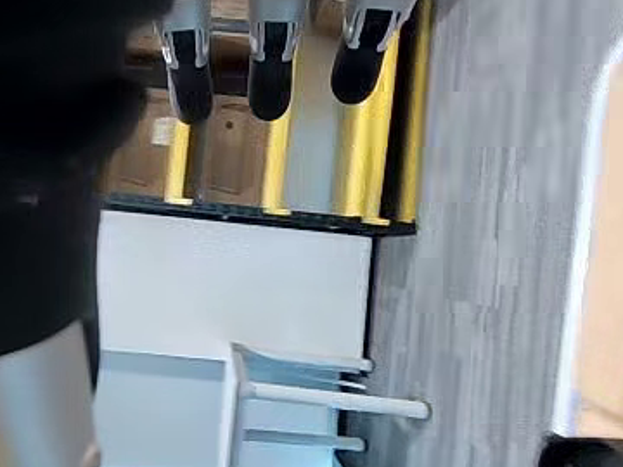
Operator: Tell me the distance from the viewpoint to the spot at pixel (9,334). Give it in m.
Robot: 0.07 m
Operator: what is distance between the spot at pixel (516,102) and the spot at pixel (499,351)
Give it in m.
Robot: 0.67 m
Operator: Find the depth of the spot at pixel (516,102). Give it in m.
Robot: 1.47 m
